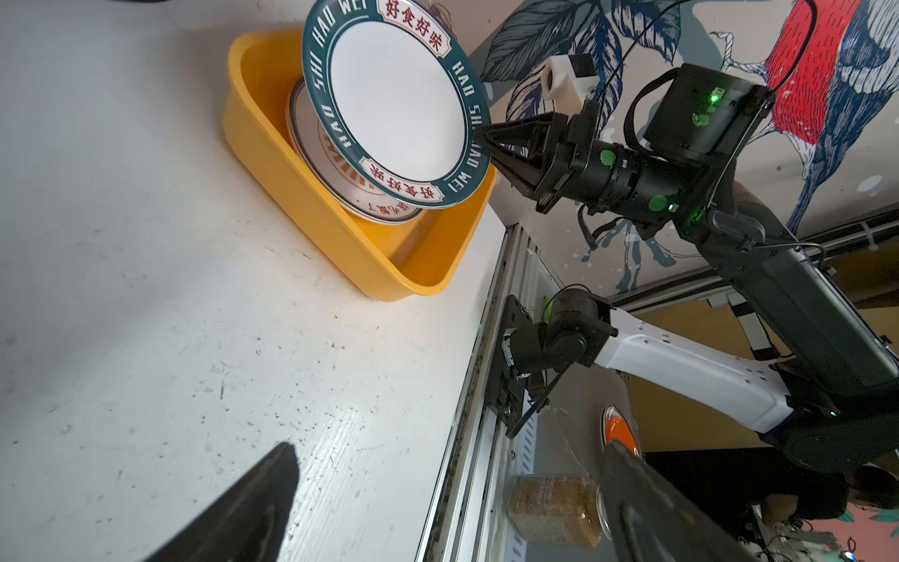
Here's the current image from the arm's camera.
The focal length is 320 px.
the yellow plastic bin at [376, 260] camera distance: 26.2cm
the plate at [391, 77] camera distance: 28.0cm
lateral gap from the fingertips to the plate at [391, 77]: left: 4.6cm
